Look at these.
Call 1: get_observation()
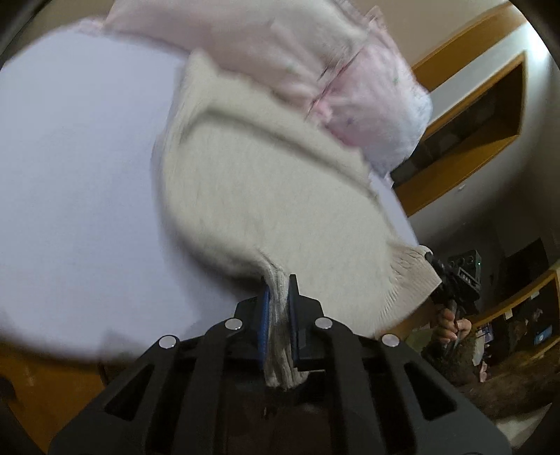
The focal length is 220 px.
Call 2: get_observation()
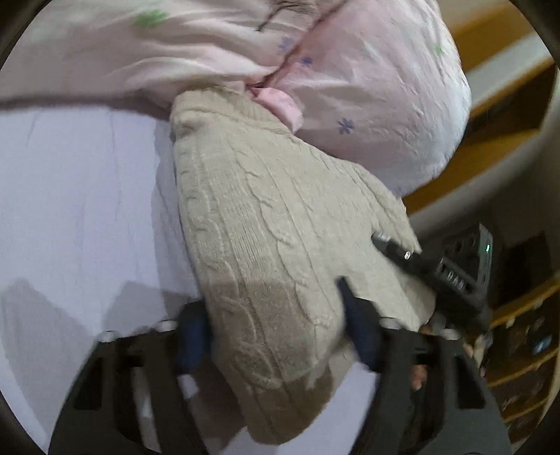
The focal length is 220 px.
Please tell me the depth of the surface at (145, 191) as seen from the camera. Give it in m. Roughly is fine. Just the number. 0.10
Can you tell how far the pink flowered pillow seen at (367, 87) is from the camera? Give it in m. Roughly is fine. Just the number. 0.20
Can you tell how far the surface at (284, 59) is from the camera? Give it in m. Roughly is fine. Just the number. 0.19
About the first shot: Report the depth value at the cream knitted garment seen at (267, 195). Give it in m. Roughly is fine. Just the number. 0.18
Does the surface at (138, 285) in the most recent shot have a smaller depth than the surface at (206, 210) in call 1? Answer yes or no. Yes
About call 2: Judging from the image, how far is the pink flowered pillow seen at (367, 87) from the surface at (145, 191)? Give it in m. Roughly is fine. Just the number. 0.25
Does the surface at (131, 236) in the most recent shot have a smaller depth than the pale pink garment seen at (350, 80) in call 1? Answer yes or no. Yes
